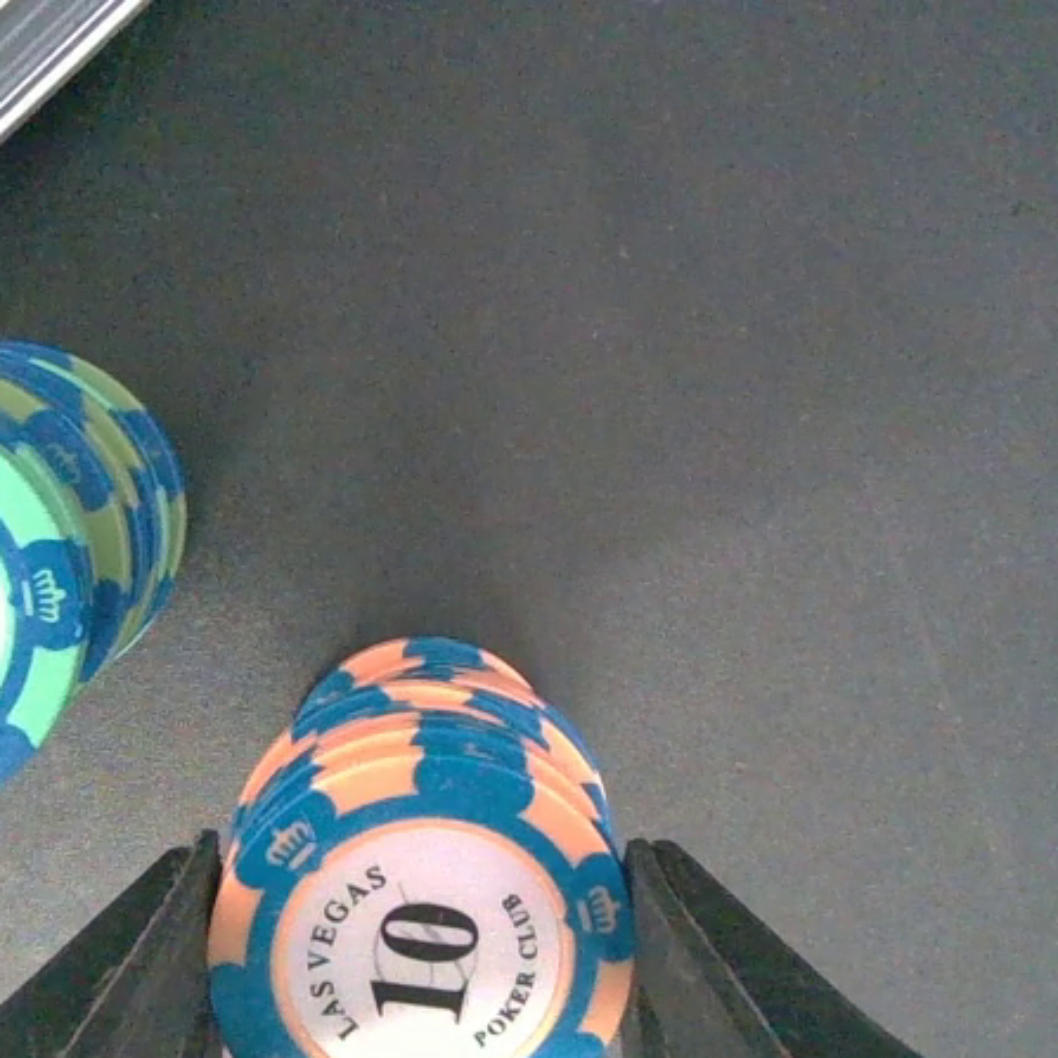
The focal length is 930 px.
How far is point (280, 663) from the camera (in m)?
0.13
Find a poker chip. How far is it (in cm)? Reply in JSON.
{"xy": [420, 936], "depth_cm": 8.4}
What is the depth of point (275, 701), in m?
0.13
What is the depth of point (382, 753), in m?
0.08
